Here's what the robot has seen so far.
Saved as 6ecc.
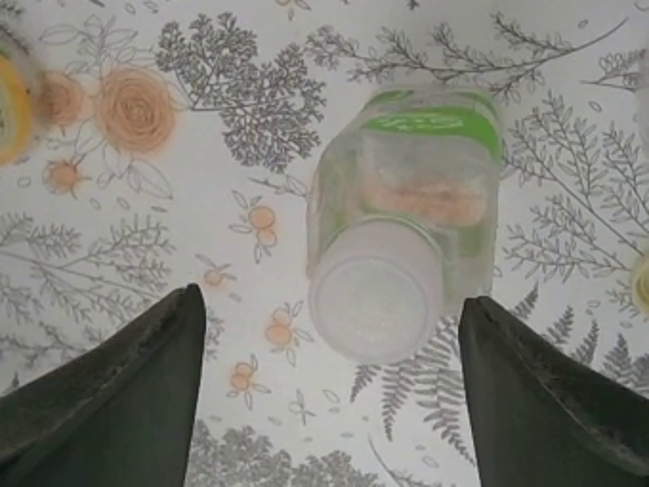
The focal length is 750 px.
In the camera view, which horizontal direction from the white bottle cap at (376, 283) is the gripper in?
Left
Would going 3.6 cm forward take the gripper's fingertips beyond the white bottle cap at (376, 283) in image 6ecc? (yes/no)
Yes
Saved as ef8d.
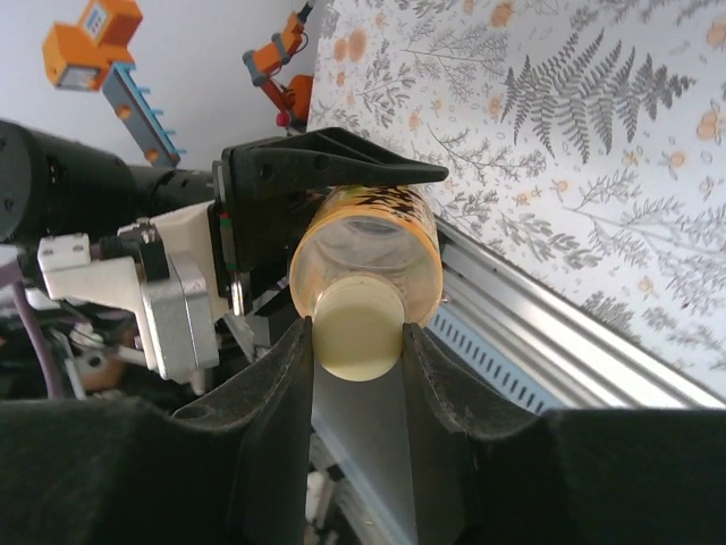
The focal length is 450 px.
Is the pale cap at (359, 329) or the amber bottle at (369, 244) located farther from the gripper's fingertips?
The amber bottle
